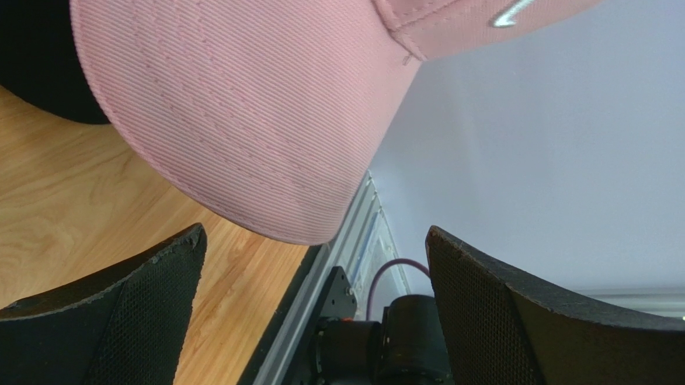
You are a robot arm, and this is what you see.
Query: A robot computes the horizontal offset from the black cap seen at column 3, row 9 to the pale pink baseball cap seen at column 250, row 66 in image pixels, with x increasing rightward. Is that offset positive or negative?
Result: positive
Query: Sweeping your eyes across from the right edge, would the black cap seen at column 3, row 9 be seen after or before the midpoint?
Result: after
